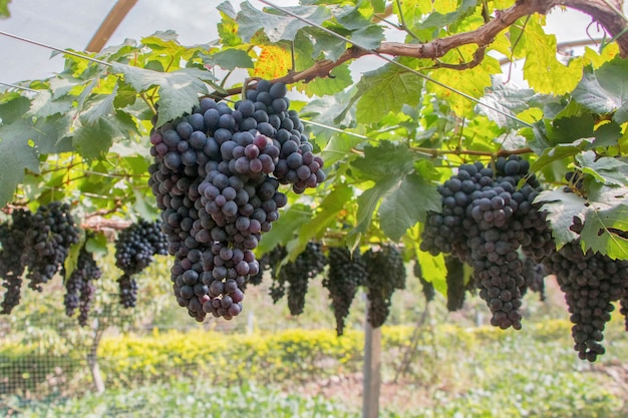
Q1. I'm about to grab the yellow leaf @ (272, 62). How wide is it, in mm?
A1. 57 mm

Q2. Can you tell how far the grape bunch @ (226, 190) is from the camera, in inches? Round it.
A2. 35 in

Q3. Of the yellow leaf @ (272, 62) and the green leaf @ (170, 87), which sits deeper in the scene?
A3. The yellow leaf

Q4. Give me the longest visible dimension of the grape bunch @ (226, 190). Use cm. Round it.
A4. 25 cm

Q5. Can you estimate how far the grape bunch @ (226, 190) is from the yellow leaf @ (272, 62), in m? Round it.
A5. 0.33 m

